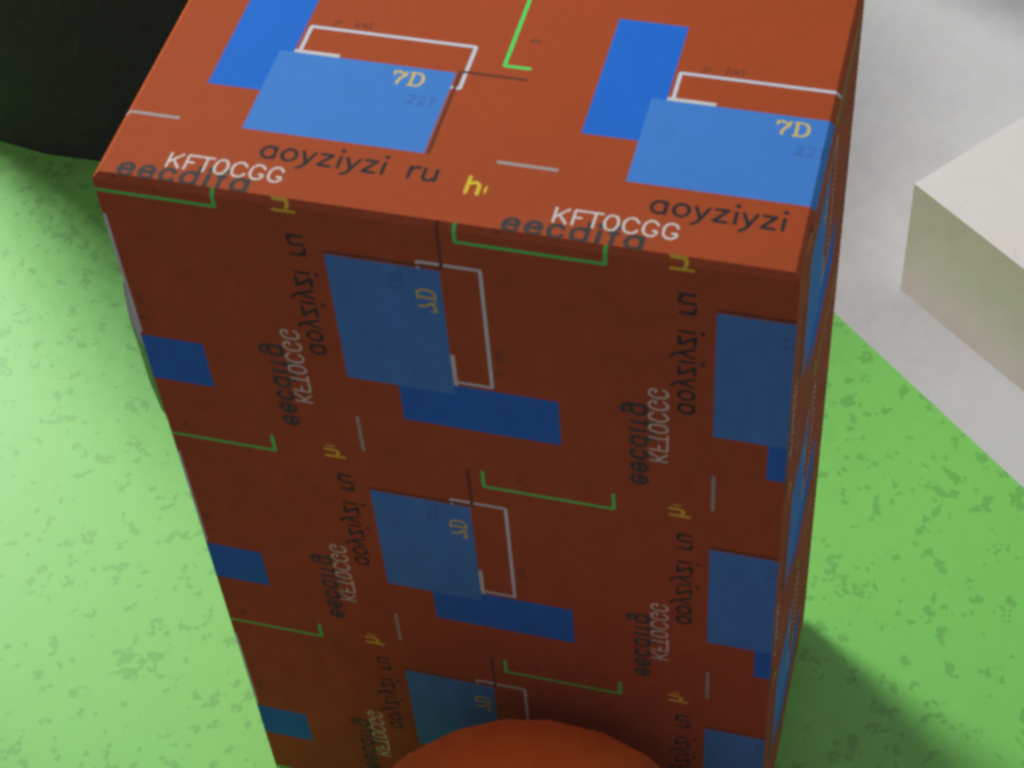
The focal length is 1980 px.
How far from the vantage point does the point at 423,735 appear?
362 millimetres

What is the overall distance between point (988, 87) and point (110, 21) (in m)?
0.22

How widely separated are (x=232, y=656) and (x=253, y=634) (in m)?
0.06

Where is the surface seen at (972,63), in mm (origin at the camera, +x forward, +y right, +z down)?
(506, 118, -82)

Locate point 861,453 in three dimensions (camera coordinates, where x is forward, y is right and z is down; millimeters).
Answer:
(429, 76, 15)

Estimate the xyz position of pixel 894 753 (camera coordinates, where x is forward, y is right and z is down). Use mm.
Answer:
(383, 74, 72)

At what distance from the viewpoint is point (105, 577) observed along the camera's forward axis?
42.0cm

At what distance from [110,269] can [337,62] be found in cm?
21.7

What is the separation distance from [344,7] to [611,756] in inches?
5.01

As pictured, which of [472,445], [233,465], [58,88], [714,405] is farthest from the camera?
[58,88]

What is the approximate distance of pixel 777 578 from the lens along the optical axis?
0.29 meters

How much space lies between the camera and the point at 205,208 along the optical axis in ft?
0.86

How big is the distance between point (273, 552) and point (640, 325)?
95 mm

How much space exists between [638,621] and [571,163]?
8.7 cm

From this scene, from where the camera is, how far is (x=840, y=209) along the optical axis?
303 mm

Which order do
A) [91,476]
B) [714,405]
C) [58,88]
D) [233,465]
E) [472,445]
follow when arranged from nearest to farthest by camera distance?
[714,405] → [472,445] → [233,465] → [91,476] → [58,88]

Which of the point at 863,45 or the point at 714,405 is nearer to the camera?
the point at 714,405

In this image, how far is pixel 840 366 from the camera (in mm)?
445

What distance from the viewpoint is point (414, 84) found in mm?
270

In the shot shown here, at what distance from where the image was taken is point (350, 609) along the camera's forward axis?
0.33 meters

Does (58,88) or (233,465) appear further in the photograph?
(58,88)

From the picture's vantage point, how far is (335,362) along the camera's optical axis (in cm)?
28.1
